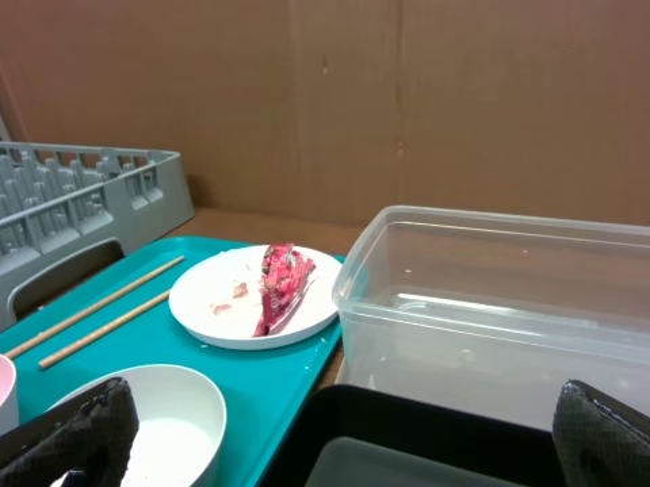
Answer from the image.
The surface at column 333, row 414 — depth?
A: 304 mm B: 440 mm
A: 304 mm
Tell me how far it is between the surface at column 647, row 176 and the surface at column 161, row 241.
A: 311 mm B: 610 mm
B: 610 mm
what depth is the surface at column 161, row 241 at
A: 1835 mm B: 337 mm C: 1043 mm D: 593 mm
D: 593 mm
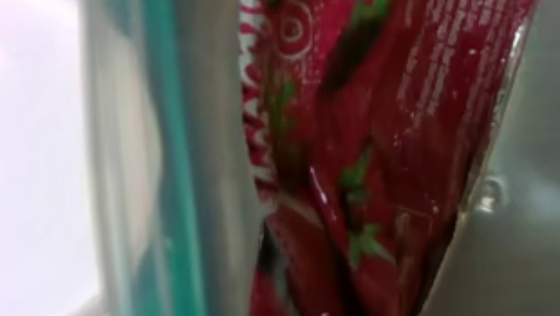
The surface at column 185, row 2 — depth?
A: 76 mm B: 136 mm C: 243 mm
C: 243 mm
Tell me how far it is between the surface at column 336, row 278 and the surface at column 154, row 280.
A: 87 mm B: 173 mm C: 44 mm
B: 173 mm
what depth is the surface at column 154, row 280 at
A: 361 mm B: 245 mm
B: 245 mm
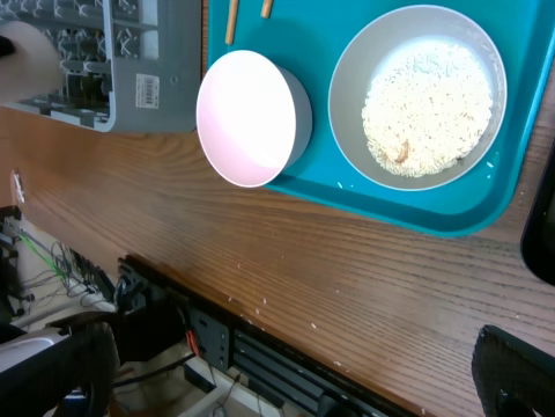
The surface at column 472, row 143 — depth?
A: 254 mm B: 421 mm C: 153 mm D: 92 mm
A: 254 mm
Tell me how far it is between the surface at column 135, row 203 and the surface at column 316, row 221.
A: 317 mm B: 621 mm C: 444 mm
A: 317 mm
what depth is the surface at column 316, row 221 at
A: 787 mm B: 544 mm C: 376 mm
C: 376 mm
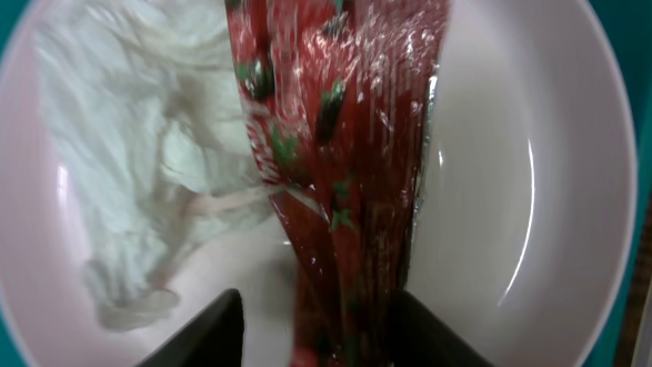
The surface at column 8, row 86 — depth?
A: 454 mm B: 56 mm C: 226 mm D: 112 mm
D: 112 mm
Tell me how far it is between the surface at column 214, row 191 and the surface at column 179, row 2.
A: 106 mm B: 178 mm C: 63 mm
C: 63 mm
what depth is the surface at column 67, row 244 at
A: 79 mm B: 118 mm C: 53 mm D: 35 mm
B: 118 mm
